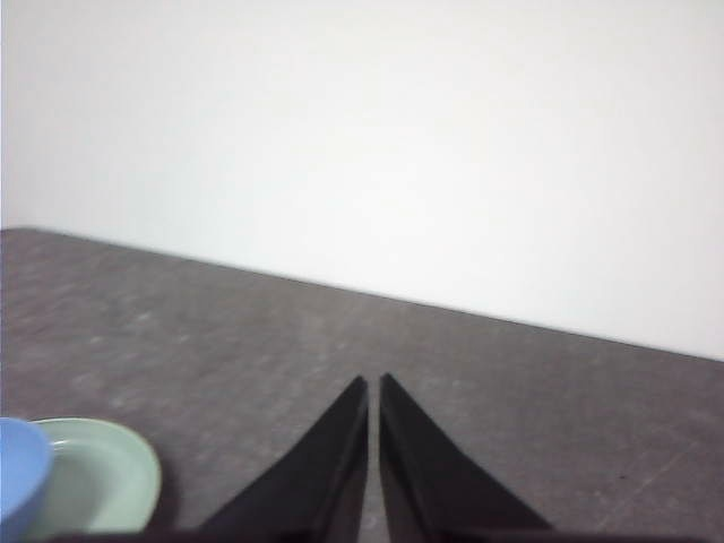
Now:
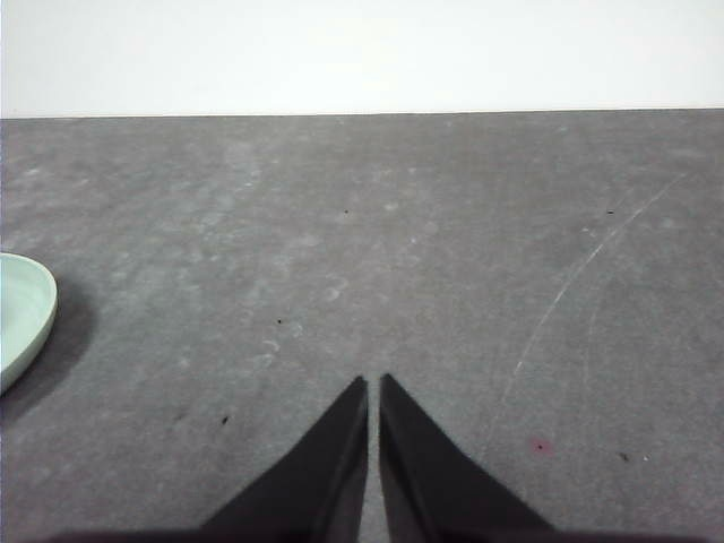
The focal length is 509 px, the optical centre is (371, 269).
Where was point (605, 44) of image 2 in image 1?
[645, 292]
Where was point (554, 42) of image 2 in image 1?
[599, 282]
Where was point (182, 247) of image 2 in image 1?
[254, 435]
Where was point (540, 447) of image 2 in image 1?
out of view
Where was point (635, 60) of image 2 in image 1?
[672, 310]
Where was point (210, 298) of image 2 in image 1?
hidden
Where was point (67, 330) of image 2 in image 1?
[156, 513]
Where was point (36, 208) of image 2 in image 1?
[143, 362]
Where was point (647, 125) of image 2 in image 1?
[677, 373]
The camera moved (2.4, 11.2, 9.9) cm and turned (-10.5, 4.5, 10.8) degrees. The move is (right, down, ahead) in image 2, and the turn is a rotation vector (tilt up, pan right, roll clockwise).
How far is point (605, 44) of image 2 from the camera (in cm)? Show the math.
Same point in image 1: (645, 292)
Lens distortion: small
Corrected for the turn = (645, 292) rotated by (10.5, -4.5, -10.8) degrees = (591, 152)
Disparity in y = 152 - 44 = 108 px
Pixels from centre = 152 - 269 = -117 px
Depth = (focal length * move down - pixels from centre * move ahead) / disparity = (509 * 11.2 - (-117) * 9.9) / 108 = (5700.8 - (-1158.3)) / 108 = 6859.1 / 108 = 63.5 cm
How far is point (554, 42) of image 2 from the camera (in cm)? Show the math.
Same point in image 1: (599, 282)
Lens distortion: small
Corrected for the turn = (599, 282) rotated by (10.5, -4.5, -10.8) degrees = (546, 151)
Disparity in y = 151 - 42 = 109 px
Pixels from centre = 151 - 269 = -118 px
Depth = (focal length * move down - pixels from centre * move ahead) / disparity = (509 * 11.2 - (-118) * 9.9) / 109 = (5700.8 - (-1168.2)) / 109 = 6869 / 109 = 63.0 cm
